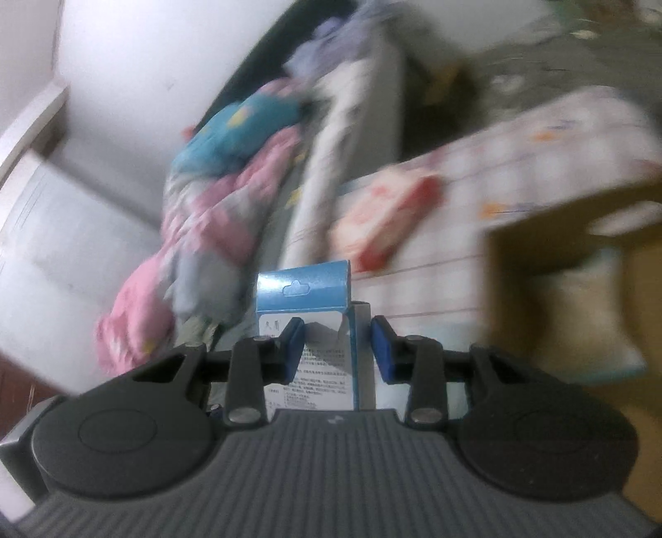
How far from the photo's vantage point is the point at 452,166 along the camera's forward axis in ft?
1.585

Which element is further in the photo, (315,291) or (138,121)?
(138,121)

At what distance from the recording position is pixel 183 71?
184.8 centimetres

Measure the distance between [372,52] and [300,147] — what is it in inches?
21.69

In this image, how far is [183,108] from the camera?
2.200 m

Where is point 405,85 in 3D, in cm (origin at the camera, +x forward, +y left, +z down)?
(129.5, -32.9, -80.7)

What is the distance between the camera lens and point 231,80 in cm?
178.9

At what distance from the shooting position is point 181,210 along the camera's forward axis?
1108mm

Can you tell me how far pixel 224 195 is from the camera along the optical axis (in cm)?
108.3

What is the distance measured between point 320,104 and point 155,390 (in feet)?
4.024

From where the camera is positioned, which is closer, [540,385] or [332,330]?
[540,385]

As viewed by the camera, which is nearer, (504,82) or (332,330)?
(332,330)

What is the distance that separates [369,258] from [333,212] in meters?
0.221

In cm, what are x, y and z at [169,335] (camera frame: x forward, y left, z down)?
(109.7, 67.9, 32.4)

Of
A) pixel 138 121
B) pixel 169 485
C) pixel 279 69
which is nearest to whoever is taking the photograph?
pixel 169 485

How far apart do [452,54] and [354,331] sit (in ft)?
6.180

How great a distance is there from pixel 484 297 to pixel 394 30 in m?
1.752

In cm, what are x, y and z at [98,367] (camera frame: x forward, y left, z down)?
(212.2, 222.8, 105.2)

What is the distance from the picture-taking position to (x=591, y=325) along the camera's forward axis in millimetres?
198

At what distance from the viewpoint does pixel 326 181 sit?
69.6cm

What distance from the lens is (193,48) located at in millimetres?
1662

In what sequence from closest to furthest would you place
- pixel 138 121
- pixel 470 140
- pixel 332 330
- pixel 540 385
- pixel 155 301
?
pixel 540 385, pixel 332 330, pixel 470 140, pixel 155 301, pixel 138 121

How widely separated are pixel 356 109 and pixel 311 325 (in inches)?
33.90
